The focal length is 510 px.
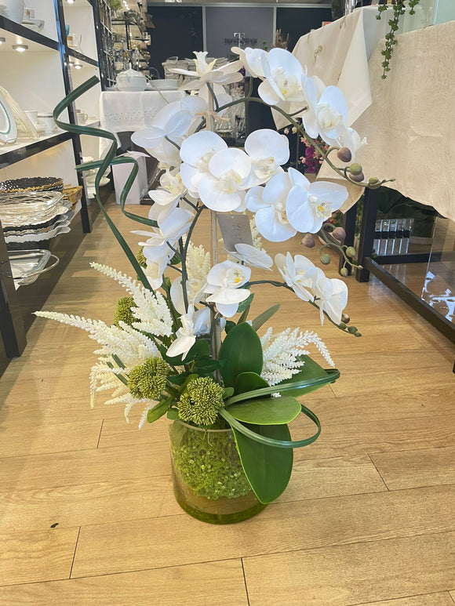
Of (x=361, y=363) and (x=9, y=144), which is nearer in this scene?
(x=361, y=363)

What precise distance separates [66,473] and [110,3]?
426 centimetres

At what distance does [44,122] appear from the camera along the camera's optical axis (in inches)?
85.4

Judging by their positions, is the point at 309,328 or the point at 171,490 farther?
the point at 309,328

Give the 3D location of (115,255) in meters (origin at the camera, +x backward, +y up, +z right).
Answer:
(-2.41, 0.22, -0.53)

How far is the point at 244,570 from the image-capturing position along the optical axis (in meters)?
0.81

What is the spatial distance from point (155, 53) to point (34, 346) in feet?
23.1

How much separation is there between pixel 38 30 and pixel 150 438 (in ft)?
6.11

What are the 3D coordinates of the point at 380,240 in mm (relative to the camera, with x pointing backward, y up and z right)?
(-2213, 273, 668)

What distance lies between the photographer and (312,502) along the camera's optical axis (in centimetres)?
95

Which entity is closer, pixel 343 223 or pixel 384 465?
pixel 384 465

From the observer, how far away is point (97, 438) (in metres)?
1.13

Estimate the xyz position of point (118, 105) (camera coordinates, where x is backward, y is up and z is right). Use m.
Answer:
(-3.05, 1.19, -0.65)

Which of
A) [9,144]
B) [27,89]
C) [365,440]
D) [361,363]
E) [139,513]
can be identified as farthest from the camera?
[27,89]

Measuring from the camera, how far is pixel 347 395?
127cm

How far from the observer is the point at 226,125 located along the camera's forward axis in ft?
16.1

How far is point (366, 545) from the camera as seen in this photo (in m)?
0.85

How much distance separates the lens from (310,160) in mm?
2668

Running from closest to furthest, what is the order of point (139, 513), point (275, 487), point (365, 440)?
point (275, 487), point (139, 513), point (365, 440)

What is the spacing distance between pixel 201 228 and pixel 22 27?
1357 millimetres

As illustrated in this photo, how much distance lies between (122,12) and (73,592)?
4898 millimetres

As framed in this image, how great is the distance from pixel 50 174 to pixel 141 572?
219 centimetres

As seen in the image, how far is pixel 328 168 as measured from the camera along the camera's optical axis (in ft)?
6.59
